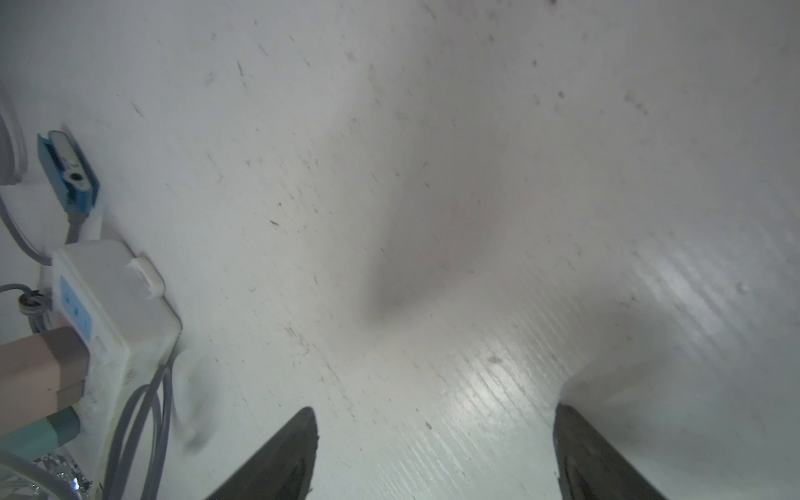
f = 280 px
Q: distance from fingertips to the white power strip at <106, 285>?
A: 224 mm.
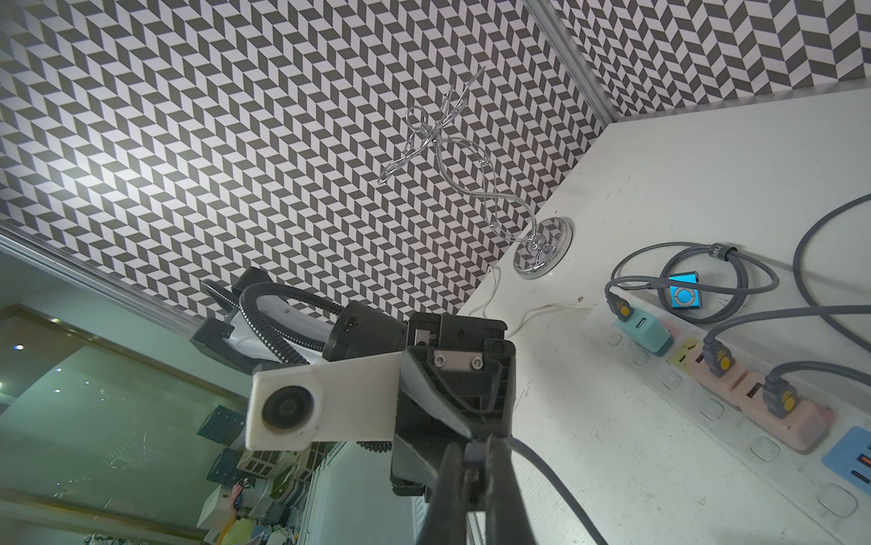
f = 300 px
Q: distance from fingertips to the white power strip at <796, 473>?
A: 300 mm.
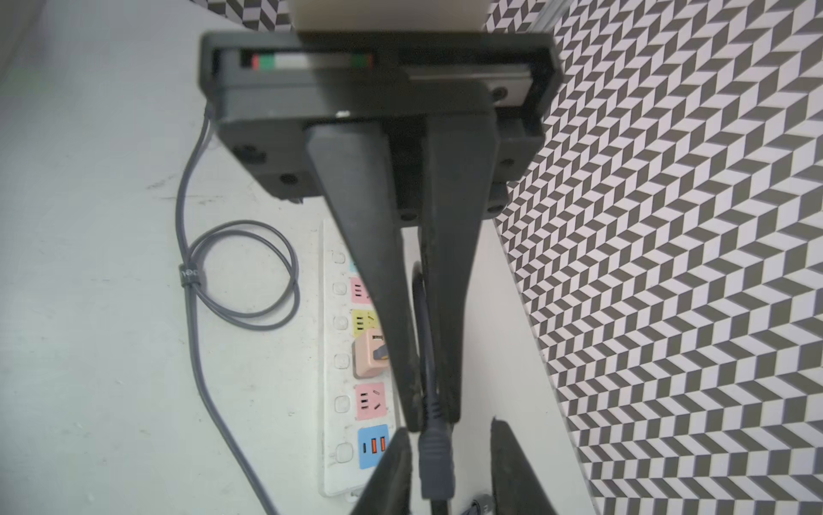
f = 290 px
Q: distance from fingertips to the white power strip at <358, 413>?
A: 279 mm.
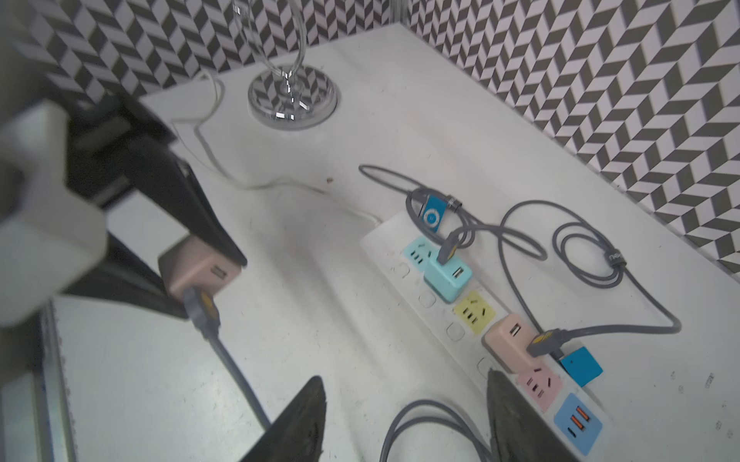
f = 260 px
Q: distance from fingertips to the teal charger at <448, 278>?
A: 184 mm.
